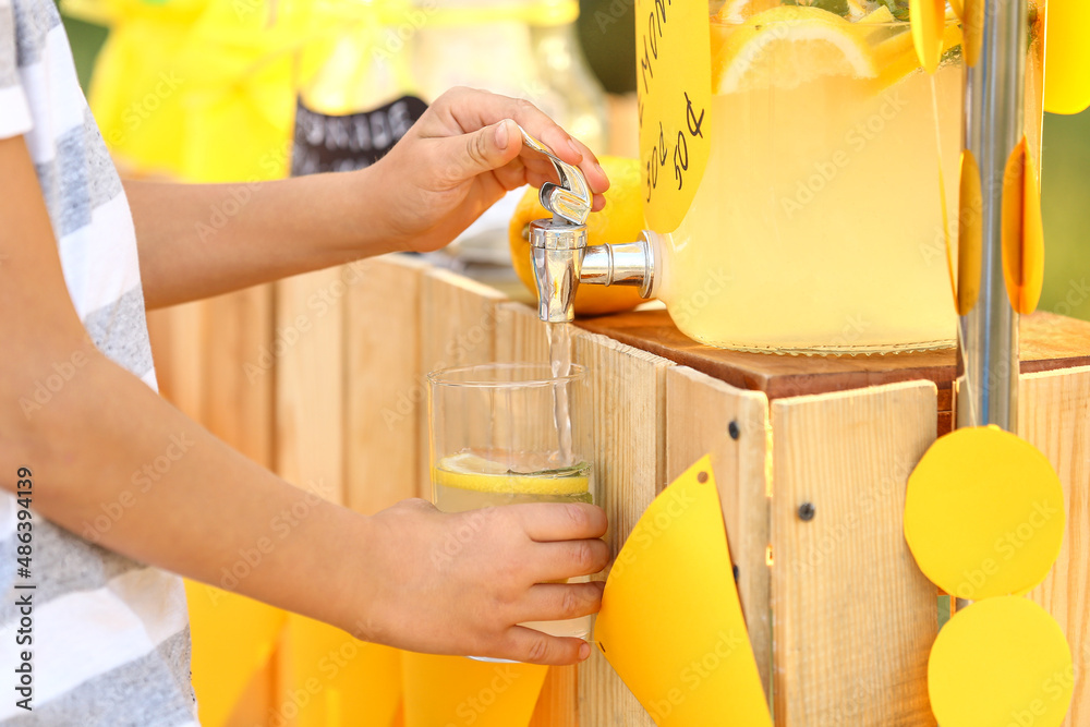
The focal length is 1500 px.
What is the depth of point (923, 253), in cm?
59.4
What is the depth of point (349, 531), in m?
0.588
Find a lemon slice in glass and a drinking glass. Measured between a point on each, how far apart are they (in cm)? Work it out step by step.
Lemon slice in glass: pixel (508, 479), depth ≈ 63.8 cm
Drinking glass: pixel (510, 444), depth ≈ 64.9 cm
Gap across the image ≈ 1.4 cm
Depth gap = 64.9 - 63.8 = 1.1 cm
Distance = √(gap across the image² + depth gap²) = √(1.4² + 1.1²) = 1.8 cm
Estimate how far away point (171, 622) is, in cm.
63.4
